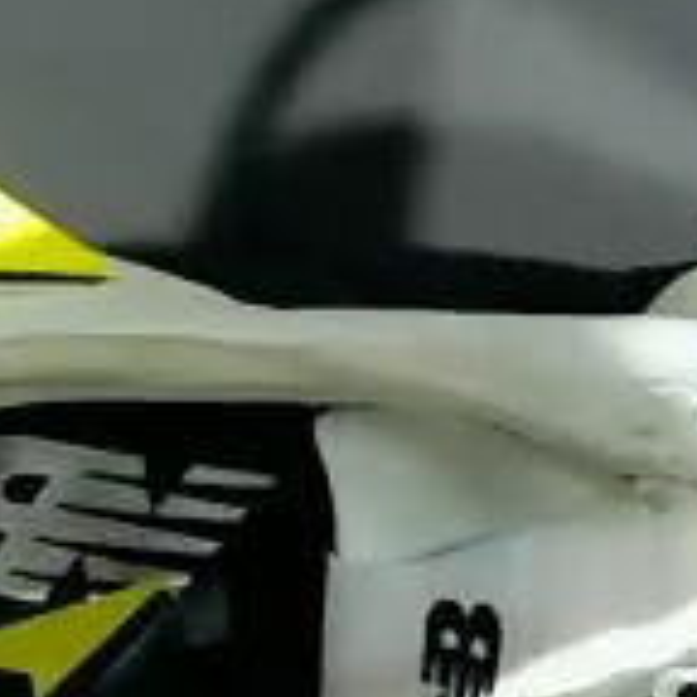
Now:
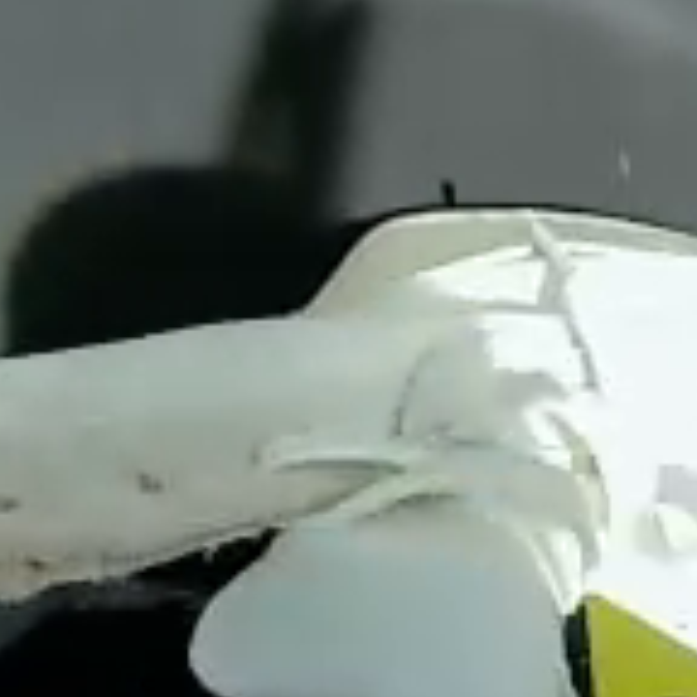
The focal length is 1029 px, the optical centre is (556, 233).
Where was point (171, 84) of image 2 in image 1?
[508, 107]
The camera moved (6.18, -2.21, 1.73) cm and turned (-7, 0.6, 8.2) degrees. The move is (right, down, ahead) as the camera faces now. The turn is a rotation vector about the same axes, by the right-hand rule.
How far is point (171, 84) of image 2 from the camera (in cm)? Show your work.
Match in image 1: (508, 107)
Lens distortion: too large to triangulate
Depth ≈ 20.3 cm
